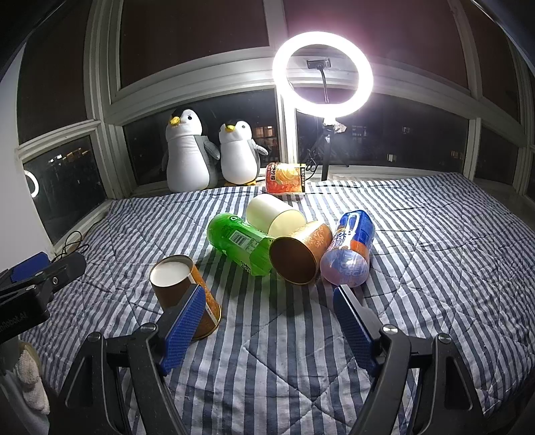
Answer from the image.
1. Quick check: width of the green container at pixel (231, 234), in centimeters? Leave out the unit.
6
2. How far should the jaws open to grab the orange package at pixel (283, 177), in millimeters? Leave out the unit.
94
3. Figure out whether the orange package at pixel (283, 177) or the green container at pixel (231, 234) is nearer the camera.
green container
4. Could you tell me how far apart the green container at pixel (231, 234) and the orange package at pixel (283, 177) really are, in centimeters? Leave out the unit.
24
